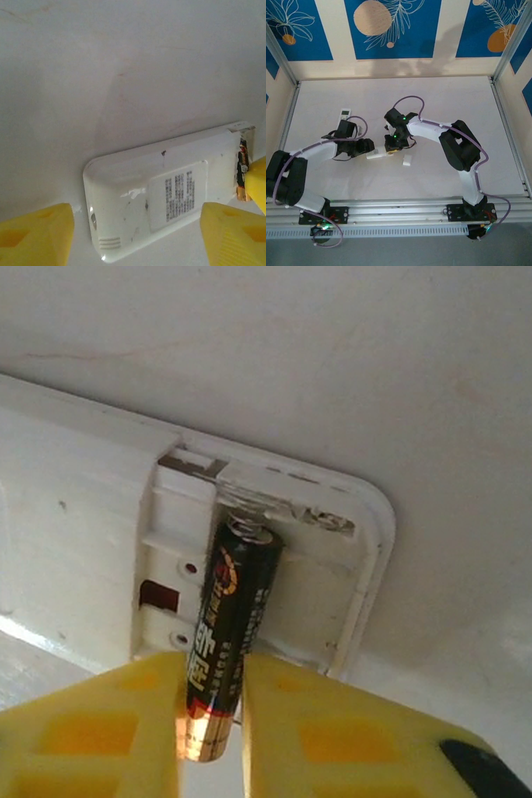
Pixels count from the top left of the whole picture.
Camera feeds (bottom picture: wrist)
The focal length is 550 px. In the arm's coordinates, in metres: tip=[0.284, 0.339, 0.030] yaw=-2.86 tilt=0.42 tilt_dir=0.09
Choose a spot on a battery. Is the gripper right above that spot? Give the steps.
Battery: pixel (232, 629)
Where the gripper would land: (216, 677)
Gap right in the image: about 0.004 m
Gap up in the image: about 0.013 m
Image right, in the arm's axes = (cos(yaw), sin(yaw)) = (cos(-2.86), sin(-2.86)) = (-0.961, -0.278)
Image up, in the arm's axes = (-sin(yaw), cos(yaw)) = (0.278, -0.961)
Move = gap right * image right + gap up * image up = 0.004 * (-0.961, -0.278) + 0.013 * (0.278, -0.961) = (0.000, -0.014) m
New position = tip + move = (0.284, 0.339) + (0.000, -0.014) = (0.284, 0.325) m
Distance to move = sqrt(0.000^2 + (-0.014)^2) = 0.014 m
Lined up (within 0.02 m)? 0.014 < 0.02, so yes
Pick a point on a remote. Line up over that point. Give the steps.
Remote: pixel (64, 497)
Where the gripper would land: (216, 677)
Gap right in the image: about -0.026 m
Gap up in the image: about 0.030 m
Image right, in the arm's axes = (cos(yaw), sin(yaw)) = (cos(-2.86), sin(-2.86)) = (-0.961, -0.278)
Image up, in the arm's axes = (-sin(yaw), cos(yaw)) = (0.278, -0.961)
Move = gap right * image right + gap up * image up = -0.026 * (-0.961, -0.278) + 0.030 * (0.278, -0.961) = (0.033, -0.022) m
New position = tip + move = (0.284, 0.339) + (0.033, -0.022) = (0.317, 0.317) m
Distance to move = sqrt(0.033^2 + (-0.022)^2) = 0.040 m
Already lined up (within 0.02 m)? 0.040 >= 0.02, so no
